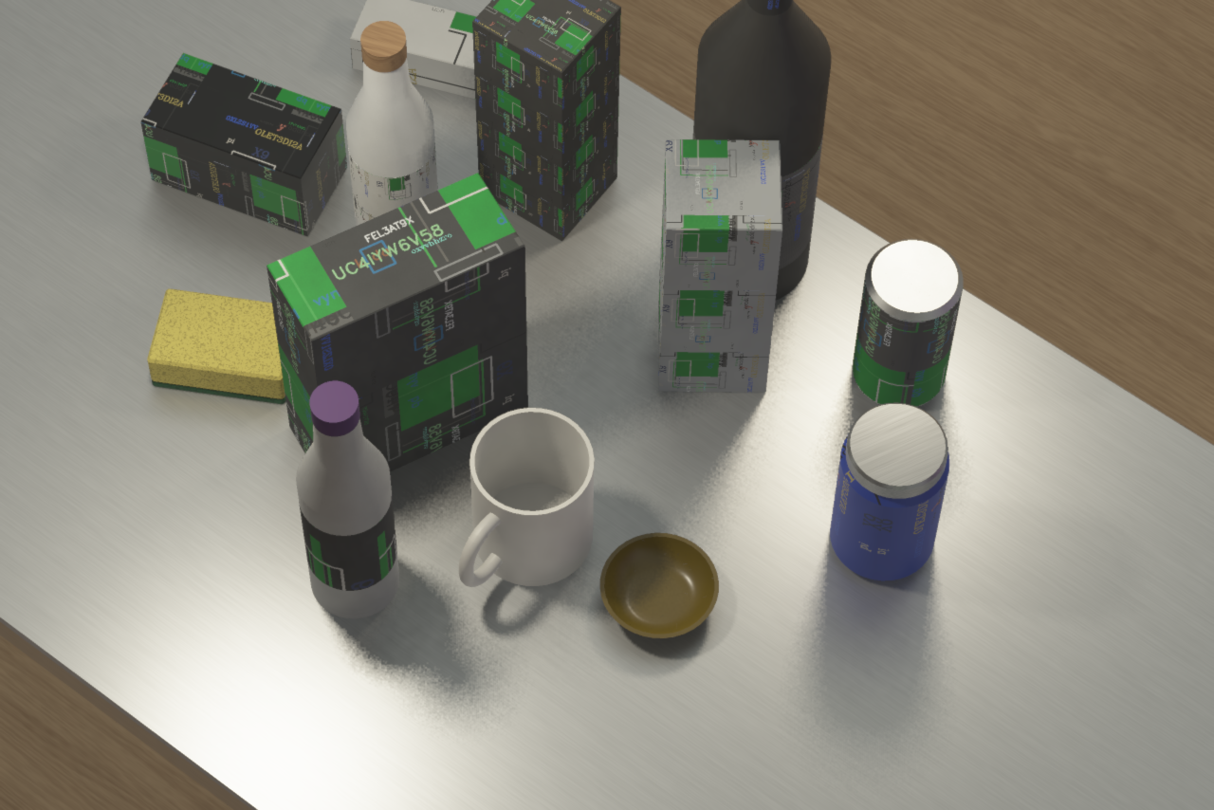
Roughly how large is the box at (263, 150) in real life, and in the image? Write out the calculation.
Physical span ≈ 14.6 cm
Opposite edges: (149, 109), (340, 178)
Span in the image = √((340 - 149)² + (178 - 109)²) = 203 px
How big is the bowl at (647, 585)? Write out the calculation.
Physical span ≈ 7.9 cm
Opposite edges: (599, 585), (718, 585)
Span in the image = 718 - 599 = 119 px
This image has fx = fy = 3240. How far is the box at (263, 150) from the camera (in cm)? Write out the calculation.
Distance from the camera = focal length × physical span / span in the image = 3240 × 14.6 / 203 = 233.0 cm
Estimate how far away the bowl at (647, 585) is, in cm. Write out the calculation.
Distance from the camera = focal length × physical span / span in the image = 3240 × 7.9 / 119 = 215.1 cm
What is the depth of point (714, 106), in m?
2.124
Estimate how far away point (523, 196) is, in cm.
231.5
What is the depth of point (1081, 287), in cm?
341.1
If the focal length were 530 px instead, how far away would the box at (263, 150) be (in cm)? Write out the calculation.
Distance from the camera = focal length × physical span / span in the image = 530 × 14.6 / 203 = 38.1 cm
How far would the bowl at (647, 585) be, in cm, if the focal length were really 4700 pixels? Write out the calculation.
Distance from the camera = focal length × physical span / span in the image = 4700 × 7.9 / 119 = 312.0 cm
